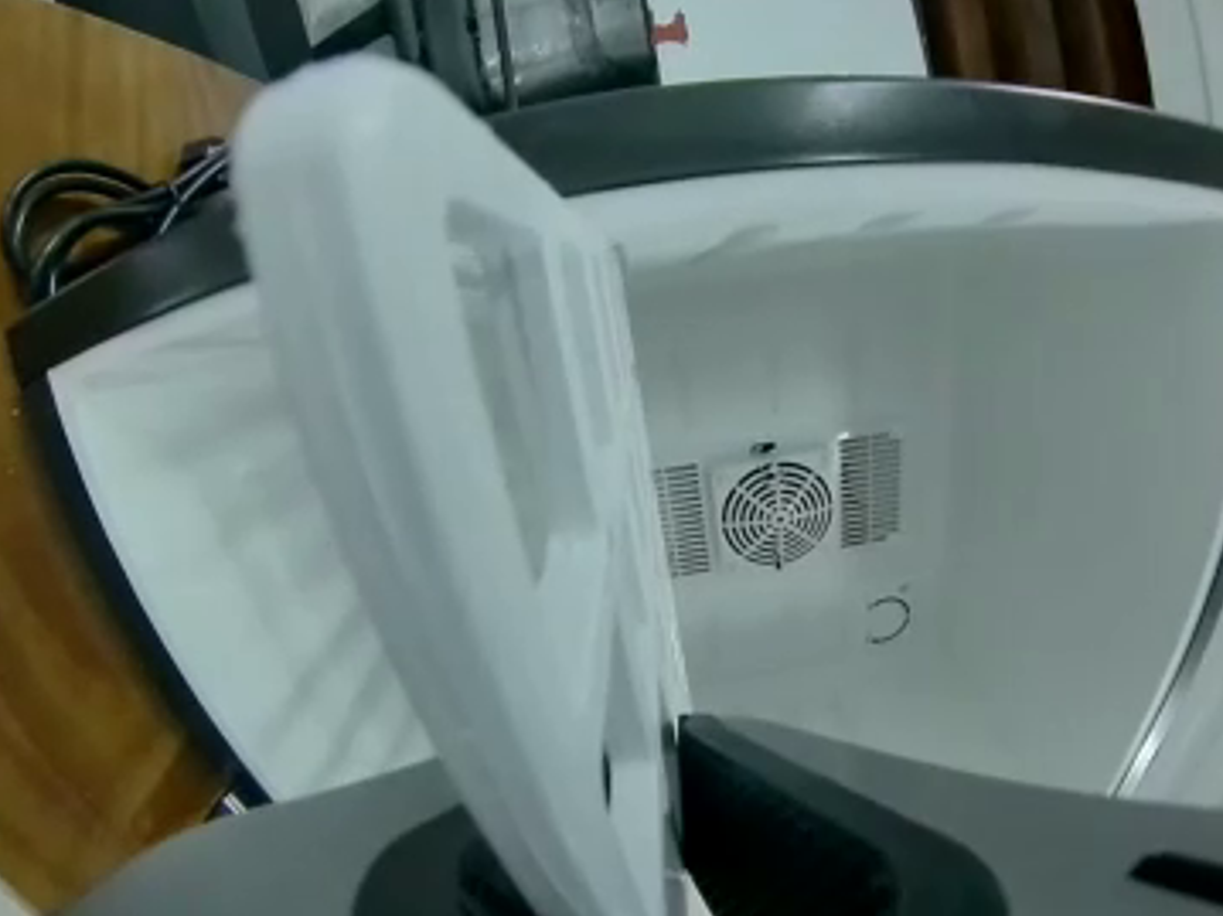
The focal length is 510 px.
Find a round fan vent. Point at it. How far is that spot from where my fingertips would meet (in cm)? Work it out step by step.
Where the fingertips would meet: at (696, 716), depth ≈ 11.0 cm
Round fan vent: at (775, 515), depth ≈ 36.0 cm
Forward = object depth − fingertip depth = 36.0 − 11.0 = 25.0 cm
Right of the fingertips ≈ 7.3 cm
Down from the fingertips ≈ -2.8 cm
Total distance = √(forward² + right² + down²) = √(25.0² + 7.3² + (-2.8)²) = 26.2 cm
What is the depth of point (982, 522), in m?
0.35
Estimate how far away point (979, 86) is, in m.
0.10
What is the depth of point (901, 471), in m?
0.36
